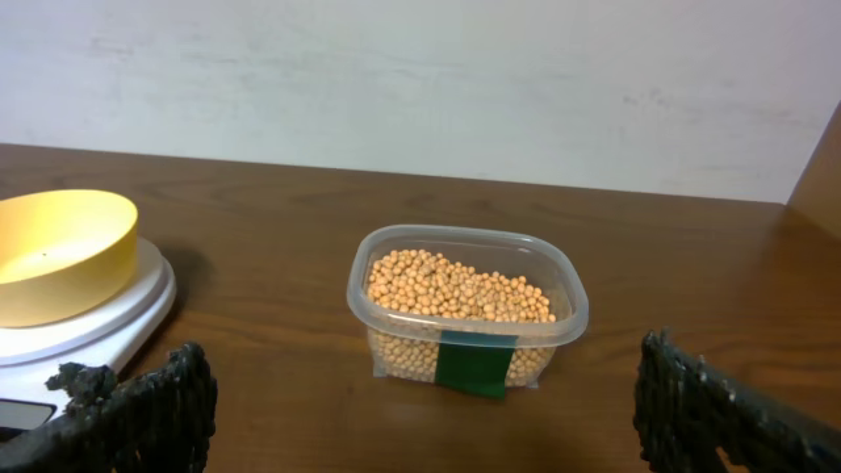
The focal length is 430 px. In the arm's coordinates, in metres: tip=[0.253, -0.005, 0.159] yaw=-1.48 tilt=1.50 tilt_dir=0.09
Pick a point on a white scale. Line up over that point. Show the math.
White scale: at (95, 339)
Where the gripper would land: below the image
Error right in the image ≈ -0.205 m
Error up in the image ≈ 0.141 m
Image right, in the arm's axes = (cos(yaw), sin(yaw)) = (cos(-1.48), sin(-1.48)) = (0.091, -0.996)
Image up, in the arm's axes = (-sin(yaw), cos(yaw)) = (0.996, 0.091)
Move = error right × image right + error up × image up = -0.205 × (0.091, -0.996) + 0.141 × (0.996, 0.091) = (0.122, 0.217) m
Target = tip + move = (0.253, -0.005) + (0.122, 0.217) = (0.375, 0.212) m
Distance to move = √(0.122² + 0.217²) = 0.249 m
Already lined up (within 0.02 m)? 0.249 ≥ 0.02, so no
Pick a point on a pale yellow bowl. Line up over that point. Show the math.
Pale yellow bowl: at (68, 229)
Where the gripper would land: below the image
Error right in the image ≈ -0.268 m
Error up in the image ≈ 0.222 m
Image right, in the arm's axes = (cos(yaw), sin(yaw)) = (cos(-1.48), sin(-1.48)) = (0.091, -0.996)
Image up, in the arm's axes = (-sin(yaw), cos(yaw)) = (0.996, 0.091)
Move = error right × image right + error up × image up = -0.268 × (0.091, -0.996) + 0.222 × (0.996, 0.091) = (0.197, 0.287) m
Target = tip + move = (0.253, -0.005) + (0.197, 0.287) = (0.450, 0.282) m
Distance to move = √(0.197² + 0.287²) = 0.348 m
Already lined up (within 0.02 m)? 0.348 ≥ 0.02, so no
